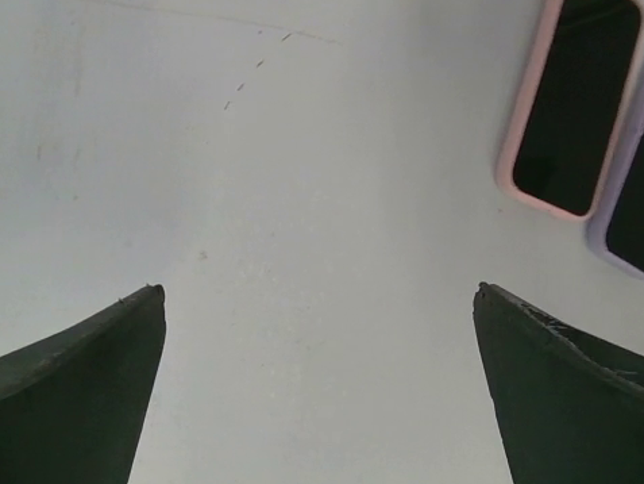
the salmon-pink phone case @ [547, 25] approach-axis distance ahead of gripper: 0.213m
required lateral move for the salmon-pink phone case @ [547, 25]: right
